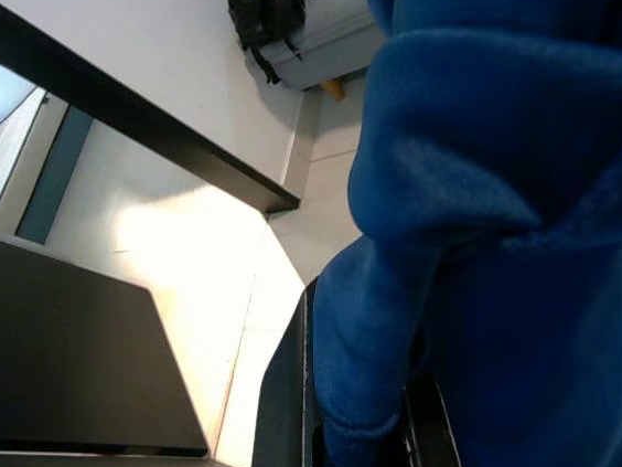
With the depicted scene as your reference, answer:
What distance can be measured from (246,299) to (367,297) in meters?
1.165

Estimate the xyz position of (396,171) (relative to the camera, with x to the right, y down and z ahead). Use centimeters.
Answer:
(1.1, -0.8, 6.0)

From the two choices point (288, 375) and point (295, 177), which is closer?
point (288, 375)

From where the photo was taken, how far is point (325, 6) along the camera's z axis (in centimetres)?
94.5

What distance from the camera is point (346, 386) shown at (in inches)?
2.48

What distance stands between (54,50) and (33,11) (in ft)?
0.222

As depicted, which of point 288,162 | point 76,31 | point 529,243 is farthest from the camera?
point 288,162

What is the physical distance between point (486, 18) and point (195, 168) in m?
1.101

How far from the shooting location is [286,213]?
123.7 centimetres

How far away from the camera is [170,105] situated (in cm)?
95.2

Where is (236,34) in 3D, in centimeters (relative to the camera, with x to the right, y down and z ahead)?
(-18.5, -49.0, 109.0)

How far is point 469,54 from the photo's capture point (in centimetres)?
5.6

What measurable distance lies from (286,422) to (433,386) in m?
0.024

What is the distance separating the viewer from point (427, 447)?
63 millimetres

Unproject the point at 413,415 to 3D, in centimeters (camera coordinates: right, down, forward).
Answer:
(1.5, 2.7, 6.7)

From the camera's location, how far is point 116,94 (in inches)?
34.84

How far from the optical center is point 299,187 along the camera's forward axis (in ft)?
3.993

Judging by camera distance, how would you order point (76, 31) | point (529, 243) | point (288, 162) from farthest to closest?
point (288, 162) > point (76, 31) > point (529, 243)

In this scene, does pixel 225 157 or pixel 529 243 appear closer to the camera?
pixel 529 243

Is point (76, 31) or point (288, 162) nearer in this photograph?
point (76, 31)

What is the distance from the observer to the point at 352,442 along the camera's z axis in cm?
6.3

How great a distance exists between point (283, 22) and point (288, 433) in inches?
40.16

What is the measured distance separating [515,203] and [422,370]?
0.031 meters
